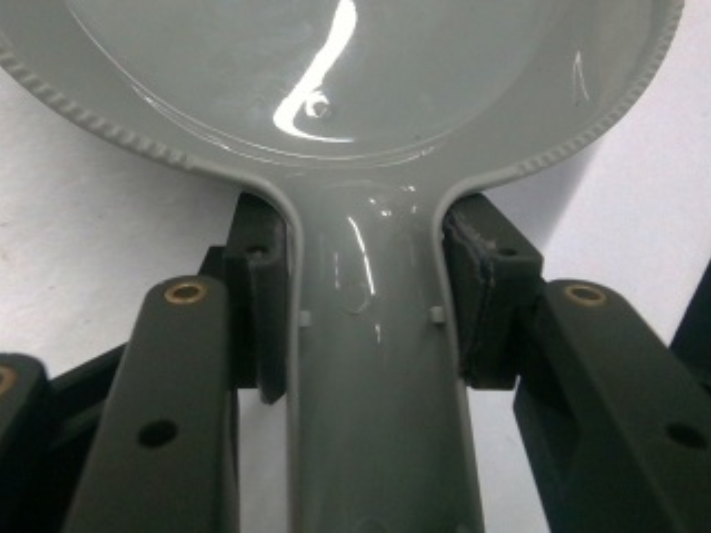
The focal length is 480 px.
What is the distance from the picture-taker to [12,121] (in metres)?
0.119

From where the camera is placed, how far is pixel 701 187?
6.05 inches

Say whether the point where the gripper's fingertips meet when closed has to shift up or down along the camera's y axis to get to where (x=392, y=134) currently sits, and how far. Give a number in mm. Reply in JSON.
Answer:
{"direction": "up", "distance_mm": 28}

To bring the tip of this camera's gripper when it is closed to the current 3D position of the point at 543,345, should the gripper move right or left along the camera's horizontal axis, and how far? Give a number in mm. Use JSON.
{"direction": "right", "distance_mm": 31}

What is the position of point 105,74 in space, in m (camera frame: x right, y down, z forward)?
(-0.056, -0.043, 0.104)

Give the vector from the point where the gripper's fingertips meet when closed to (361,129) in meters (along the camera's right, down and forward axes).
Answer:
(0.003, -0.029, 0.011)

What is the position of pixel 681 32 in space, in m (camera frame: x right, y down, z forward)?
(0.108, -0.078, 0.166)

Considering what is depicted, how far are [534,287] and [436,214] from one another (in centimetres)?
2.4

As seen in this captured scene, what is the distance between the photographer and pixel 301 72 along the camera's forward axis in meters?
0.121

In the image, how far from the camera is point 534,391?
0.264 ft

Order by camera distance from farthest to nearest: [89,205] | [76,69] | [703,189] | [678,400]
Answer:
1. [703,189]
2. [89,205]
3. [76,69]
4. [678,400]

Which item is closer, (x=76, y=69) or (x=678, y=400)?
(x=678, y=400)

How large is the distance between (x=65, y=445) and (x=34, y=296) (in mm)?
64

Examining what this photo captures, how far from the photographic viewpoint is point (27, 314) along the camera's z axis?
11.0cm

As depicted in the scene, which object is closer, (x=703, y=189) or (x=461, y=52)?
(x=461, y=52)

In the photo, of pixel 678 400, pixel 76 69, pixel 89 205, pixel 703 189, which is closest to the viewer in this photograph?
pixel 678 400

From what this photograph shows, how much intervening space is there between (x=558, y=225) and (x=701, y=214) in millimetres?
48

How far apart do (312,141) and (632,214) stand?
0.322 feet

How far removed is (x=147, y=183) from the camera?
4.82 inches

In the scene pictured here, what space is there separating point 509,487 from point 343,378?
6.4 centimetres

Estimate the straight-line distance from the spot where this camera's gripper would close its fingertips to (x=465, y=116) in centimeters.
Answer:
4.7

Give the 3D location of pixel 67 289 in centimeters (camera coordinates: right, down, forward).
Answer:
(-7.0, 0.6, 11.3)

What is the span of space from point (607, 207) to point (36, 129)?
0.160 metres

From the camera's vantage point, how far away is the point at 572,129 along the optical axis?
10.8 cm

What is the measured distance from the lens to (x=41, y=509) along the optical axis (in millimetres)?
59

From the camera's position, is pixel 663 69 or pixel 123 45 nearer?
pixel 123 45

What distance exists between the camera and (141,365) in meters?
0.061
